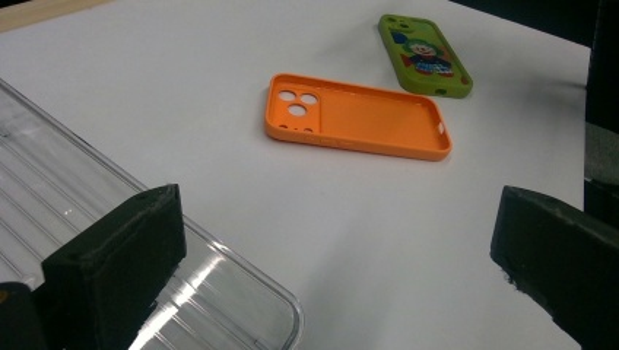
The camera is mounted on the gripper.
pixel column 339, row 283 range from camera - 18.4 centimeters
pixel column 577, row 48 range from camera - 44.6 centimeters
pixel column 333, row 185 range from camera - 22.9 centimeters
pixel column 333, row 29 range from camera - 38.0 centimeters
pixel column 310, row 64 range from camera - 32.4 centimeters
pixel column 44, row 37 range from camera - 29.5 centimeters
